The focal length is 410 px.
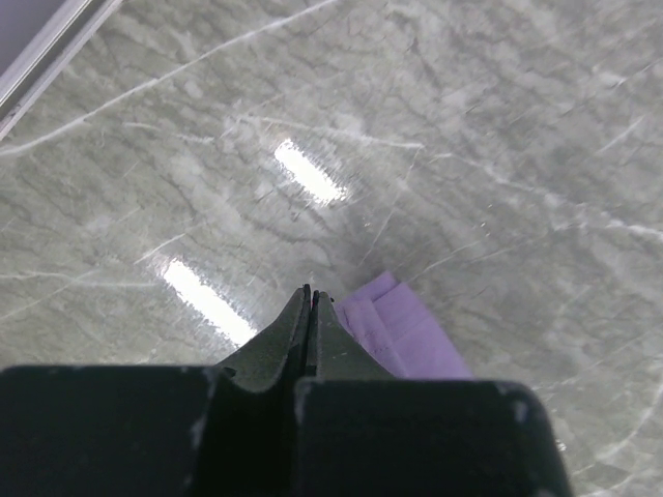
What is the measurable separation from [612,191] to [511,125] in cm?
6.2

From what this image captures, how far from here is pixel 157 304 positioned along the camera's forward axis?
0.693 ft

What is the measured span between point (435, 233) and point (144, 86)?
0.165 metres

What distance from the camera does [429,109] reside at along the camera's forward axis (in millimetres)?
202

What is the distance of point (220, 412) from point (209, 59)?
0.203 m

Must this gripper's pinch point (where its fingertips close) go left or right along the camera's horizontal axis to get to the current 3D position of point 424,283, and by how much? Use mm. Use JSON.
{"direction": "right", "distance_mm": 54}

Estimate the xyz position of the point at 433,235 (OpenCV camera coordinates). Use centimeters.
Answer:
(5.3, -0.8, 20.7)

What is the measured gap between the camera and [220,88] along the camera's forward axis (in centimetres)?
20.3

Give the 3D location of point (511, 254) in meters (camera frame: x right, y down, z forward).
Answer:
(0.093, 0.002, 0.208)

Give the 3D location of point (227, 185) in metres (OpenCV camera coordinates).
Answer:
(-0.052, -0.033, 0.206)

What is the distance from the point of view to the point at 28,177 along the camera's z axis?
20.7 cm

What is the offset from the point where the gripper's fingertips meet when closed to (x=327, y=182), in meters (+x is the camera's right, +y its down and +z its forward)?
(0.005, -0.052, 0.056)

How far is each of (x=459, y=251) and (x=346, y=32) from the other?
12.3cm

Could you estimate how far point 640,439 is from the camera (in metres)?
0.215

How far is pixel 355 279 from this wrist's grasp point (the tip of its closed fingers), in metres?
0.063

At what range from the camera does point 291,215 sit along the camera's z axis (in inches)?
8.15

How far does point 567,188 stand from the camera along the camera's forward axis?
205mm

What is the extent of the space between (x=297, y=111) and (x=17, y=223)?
15.7 centimetres

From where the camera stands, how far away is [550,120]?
0.202m

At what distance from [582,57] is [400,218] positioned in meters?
0.121

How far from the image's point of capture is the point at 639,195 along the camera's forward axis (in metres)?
0.205

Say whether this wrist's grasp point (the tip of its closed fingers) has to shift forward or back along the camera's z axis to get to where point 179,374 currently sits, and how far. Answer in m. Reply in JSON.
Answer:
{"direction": "back", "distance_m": 0.115}
